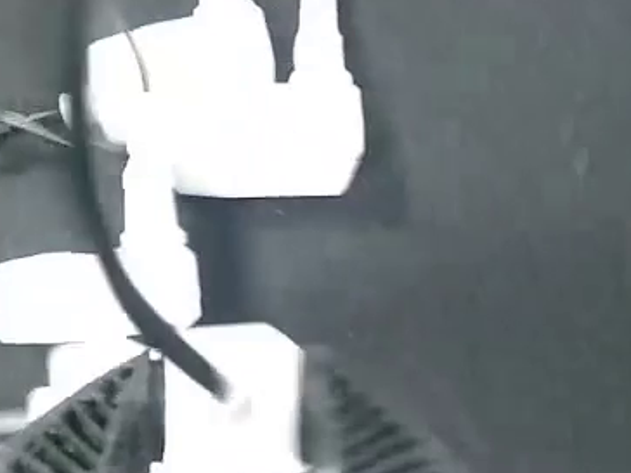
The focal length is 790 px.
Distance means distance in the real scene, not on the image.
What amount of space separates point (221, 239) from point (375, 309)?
4.5cm

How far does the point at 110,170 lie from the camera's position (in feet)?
0.71

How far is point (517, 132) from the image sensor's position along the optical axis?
224 millimetres

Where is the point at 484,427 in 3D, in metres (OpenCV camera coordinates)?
(0.042, 0.048, 0.202)

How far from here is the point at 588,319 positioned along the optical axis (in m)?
0.21

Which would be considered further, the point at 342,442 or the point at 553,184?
the point at 553,184

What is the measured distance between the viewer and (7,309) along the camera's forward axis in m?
0.18

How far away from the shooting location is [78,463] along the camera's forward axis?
99mm

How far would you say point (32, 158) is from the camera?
0.22m

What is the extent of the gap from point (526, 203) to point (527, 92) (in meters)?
0.03

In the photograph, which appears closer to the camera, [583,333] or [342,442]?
[342,442]

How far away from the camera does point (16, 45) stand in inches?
9.00

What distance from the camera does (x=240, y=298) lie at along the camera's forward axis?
209 mm

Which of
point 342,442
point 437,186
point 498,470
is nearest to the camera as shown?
point 342,442

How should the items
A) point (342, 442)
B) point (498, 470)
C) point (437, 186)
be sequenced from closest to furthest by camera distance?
point (342, 442) < point (498, 470) < point (437, 186)

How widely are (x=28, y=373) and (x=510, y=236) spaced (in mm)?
133

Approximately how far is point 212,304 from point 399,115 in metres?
0.07

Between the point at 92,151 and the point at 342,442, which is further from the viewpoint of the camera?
the point at 92,151

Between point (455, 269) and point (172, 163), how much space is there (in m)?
0.08

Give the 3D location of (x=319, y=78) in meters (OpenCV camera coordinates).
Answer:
(0.001, -0.040, 0.205)

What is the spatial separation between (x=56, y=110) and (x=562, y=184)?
5.57 inches

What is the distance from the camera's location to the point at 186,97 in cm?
19.9

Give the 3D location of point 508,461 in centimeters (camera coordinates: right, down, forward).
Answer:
(4.7, 5.6, 19.9)
